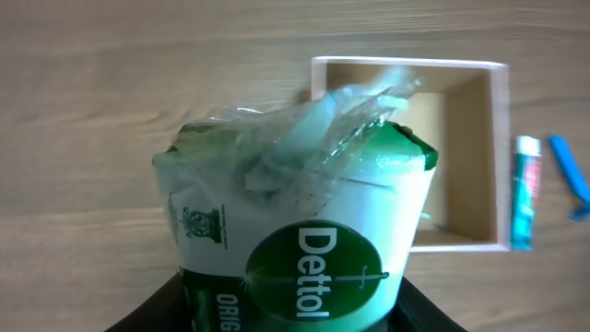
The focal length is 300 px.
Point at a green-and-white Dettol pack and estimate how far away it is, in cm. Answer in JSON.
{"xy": [286, 271], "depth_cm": 6.3}
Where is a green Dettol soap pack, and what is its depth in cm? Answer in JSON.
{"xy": [293, 184], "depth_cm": 5.7}
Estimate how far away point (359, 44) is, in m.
0.398
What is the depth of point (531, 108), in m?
0.410
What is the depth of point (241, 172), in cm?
5.8
